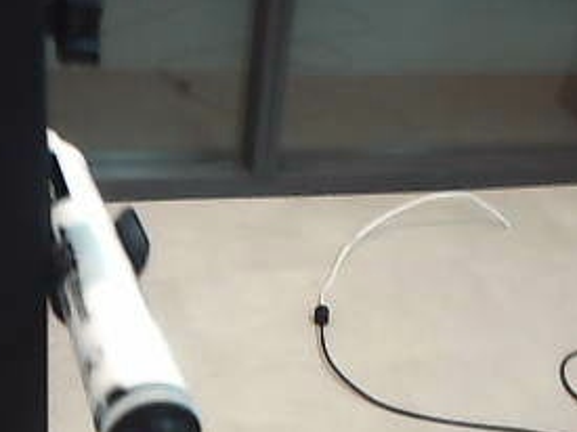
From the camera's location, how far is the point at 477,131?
2.204 m

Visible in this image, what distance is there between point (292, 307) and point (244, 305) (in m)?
0.089

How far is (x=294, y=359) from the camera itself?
1.585 m

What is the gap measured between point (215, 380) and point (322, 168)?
732mm

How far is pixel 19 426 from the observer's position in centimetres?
19.4

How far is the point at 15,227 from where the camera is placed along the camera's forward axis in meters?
0.172

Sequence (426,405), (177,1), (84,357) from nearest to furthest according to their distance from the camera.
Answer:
1. (84,357)
2. (426,405)
3. (177,1)

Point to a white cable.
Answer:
[393, 214]

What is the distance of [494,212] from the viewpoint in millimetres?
2213

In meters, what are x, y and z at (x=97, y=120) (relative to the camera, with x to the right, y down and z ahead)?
(-0.372, -0.184, 1.887)

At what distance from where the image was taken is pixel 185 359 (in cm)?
154.1

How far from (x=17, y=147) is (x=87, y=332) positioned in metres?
0.034

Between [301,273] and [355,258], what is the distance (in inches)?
5.58

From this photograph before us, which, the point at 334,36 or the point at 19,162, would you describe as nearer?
the point at 19,162

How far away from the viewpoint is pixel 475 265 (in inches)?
77.78

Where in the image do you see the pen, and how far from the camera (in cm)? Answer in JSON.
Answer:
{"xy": [105, 317], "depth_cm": 16.3}

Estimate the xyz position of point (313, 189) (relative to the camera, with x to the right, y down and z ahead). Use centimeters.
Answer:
(5.5, -5.7, 211.6)

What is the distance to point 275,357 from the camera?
158.4cm

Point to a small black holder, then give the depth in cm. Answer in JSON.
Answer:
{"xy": [133, 235], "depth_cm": 20.7}
